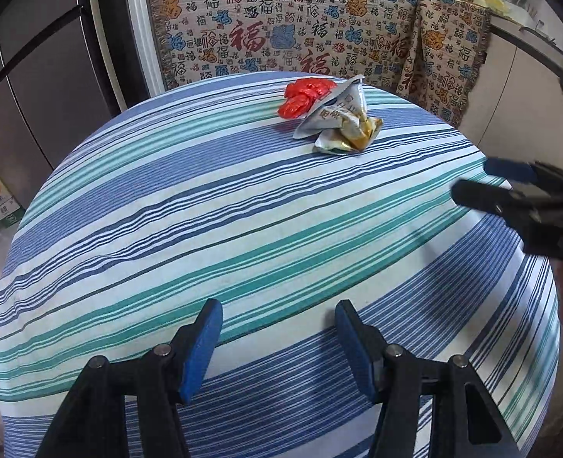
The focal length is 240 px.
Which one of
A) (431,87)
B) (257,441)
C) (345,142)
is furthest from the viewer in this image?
(431,87)

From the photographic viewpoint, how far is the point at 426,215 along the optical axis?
0.170 meters

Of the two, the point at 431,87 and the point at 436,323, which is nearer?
the point at 436,323

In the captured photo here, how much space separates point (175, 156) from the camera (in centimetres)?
20.7

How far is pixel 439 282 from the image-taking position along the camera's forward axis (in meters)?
0.135

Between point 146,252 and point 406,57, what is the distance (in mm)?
1080

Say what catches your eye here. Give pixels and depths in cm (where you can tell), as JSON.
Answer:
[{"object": "crushed silver-and-yellow wrapper", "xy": [340, 127], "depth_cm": 19.5}, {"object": "crumpled red wrapper", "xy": [305, 96], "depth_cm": 22.9}, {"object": "patterned blanket", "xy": [282, 30]}, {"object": "tabletop", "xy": [205, 219], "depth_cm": 16.1}]

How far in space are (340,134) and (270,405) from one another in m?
0.214

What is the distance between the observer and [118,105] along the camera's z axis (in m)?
0.601

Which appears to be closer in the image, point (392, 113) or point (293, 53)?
point (392, 113)

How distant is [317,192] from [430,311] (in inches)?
4.71

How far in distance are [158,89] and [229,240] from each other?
2.589 ft

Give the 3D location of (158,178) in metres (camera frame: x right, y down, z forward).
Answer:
(-0.110, -0.046, 0.187)

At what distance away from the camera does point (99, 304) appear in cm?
11.7

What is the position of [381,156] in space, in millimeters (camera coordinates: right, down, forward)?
(100, -73, 213)

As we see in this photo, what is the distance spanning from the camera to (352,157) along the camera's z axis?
0.683 feet

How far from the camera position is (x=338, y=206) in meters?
0.171

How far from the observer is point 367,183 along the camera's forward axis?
0.618 ft
